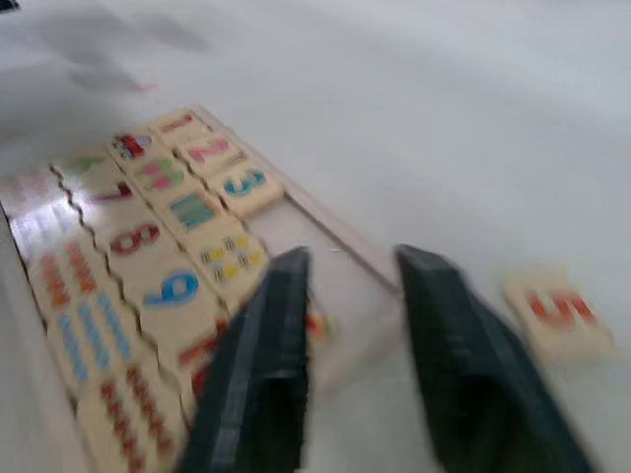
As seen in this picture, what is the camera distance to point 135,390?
0.409 ft

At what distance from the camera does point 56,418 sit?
0.397 ft

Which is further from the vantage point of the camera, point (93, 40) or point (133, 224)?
point (93, 40)

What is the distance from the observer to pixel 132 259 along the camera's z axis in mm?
163

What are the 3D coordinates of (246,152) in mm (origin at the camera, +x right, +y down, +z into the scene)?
(-38, -46, 215)

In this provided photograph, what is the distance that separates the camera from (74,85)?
286 mm

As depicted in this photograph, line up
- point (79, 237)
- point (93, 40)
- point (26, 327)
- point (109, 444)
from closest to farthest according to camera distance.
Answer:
point (109, 444), point (26, 327), point (79, 237), point (93, 40)

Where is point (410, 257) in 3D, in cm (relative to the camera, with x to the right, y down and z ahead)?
(2.3, 0.5, 9.1)

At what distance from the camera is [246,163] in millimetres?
208

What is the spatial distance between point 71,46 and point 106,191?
0.227 metres

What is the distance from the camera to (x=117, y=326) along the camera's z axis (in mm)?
141

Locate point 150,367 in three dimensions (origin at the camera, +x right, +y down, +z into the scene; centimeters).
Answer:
(-5.6, 4.5, 13.0)

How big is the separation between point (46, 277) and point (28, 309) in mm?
15

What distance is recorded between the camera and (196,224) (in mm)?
177

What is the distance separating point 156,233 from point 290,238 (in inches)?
2.39

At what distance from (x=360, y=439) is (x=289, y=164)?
0.141 meters

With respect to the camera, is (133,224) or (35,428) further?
(133,224)

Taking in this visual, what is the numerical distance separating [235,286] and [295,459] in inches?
3.46

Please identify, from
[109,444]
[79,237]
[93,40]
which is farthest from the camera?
[93,40]

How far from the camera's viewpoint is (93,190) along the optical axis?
0.641 feet

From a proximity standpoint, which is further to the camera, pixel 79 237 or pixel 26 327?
pixel 79 237

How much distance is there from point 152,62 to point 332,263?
25.2 cm

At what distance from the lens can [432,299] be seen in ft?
0.243
